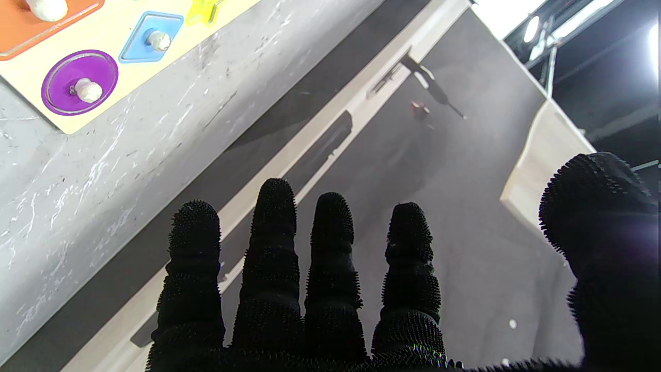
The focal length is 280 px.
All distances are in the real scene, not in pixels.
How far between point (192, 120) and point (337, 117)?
371 millimetres

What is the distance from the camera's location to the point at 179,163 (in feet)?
1.332

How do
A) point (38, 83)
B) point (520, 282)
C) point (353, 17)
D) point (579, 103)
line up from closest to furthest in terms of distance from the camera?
point (38, 83), point (353, 17), point (520, 282), point (579, 103)

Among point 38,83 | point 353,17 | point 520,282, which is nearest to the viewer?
point 38,83

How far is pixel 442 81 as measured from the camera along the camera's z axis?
823 millimetres

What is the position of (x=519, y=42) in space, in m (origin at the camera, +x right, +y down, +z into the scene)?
(2.239, -1.706, 3.246)

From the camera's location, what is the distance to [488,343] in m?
0.660

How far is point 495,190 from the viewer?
79.8cm

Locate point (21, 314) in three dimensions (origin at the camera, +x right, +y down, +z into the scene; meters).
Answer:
(-0.348, 0.143, 0.314)

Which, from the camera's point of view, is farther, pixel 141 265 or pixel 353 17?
pixel 353 17

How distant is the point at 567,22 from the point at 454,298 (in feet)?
14.120

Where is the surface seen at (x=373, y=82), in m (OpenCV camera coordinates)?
(0.119, -0.273, 0.721)

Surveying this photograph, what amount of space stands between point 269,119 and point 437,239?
479 mm

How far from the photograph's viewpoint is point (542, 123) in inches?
37.95

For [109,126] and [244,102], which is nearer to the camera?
[109,126]

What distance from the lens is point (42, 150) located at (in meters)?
0.192

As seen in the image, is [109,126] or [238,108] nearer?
[109,126]

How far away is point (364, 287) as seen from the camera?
58.2 cm

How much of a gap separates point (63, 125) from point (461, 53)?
3.294 ft

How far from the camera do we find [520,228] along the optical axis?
0.797m

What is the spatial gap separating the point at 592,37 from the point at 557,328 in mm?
4092

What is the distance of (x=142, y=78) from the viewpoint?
0.729ft

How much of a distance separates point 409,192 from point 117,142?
58.3cm
